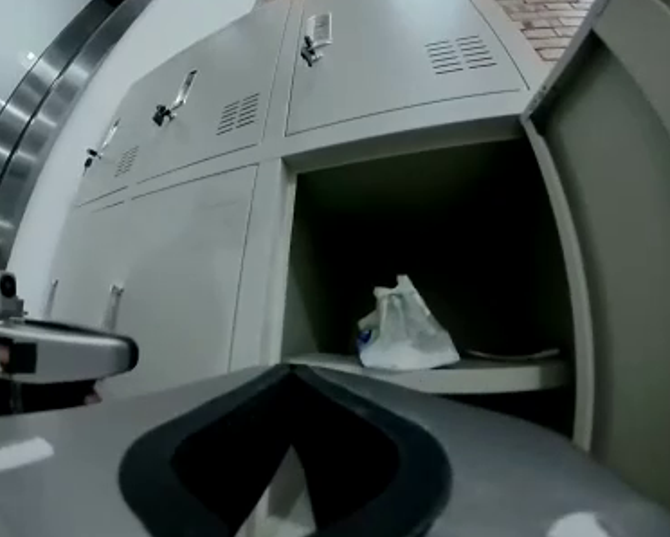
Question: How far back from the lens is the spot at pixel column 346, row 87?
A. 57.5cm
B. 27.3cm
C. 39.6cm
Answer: B

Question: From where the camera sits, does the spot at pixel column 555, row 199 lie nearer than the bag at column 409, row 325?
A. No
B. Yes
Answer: B

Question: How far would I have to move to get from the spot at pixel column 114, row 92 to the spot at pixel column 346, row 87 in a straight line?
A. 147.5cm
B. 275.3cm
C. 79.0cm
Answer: C

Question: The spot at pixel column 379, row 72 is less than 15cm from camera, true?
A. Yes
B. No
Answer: B

